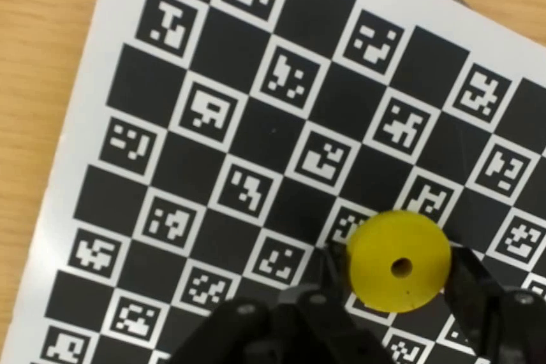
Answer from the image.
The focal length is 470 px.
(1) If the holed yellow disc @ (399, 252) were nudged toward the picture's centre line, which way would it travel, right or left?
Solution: left
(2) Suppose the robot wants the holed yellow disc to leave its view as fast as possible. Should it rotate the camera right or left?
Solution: left
